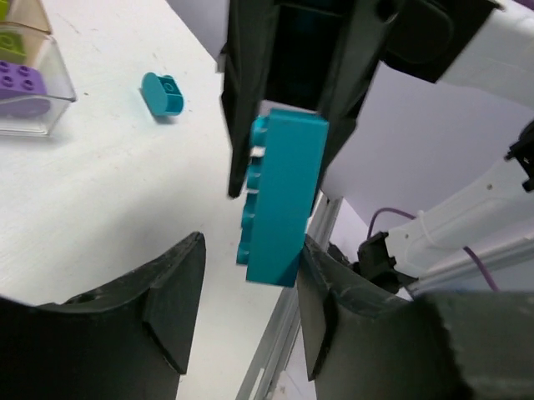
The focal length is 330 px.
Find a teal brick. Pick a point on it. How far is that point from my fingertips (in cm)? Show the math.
Where the fingertips would meet: at (249, 240), depth ≈ 14.9 cm
Teal brick: at (284, 191), depth ≈ 11.4 cm
Ahead = object depth − fingertip depth = 11.4 − 14.9 = -3.5 cm
Right of the fingertips ≈ 1.3 cm
Down from the fingertips ≈ -2.1 cm
Total distance = √(ahead² + right² + down²) = √((-3.5)² + 1.3² + (-2.1)²) = 4.3 cm
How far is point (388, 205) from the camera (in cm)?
77.8
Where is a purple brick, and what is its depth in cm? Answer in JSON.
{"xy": [21, 82], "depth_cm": 30.2}
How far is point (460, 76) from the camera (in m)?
0.241
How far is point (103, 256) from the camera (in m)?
0.325
